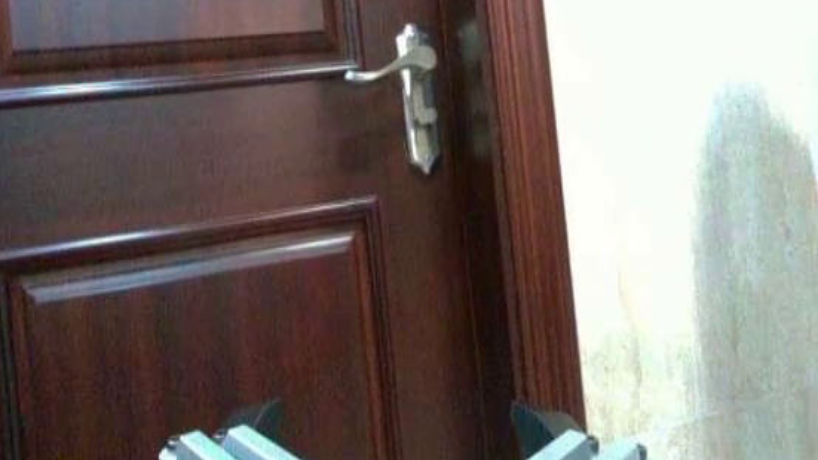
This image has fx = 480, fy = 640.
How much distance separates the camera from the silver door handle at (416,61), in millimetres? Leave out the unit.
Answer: 581
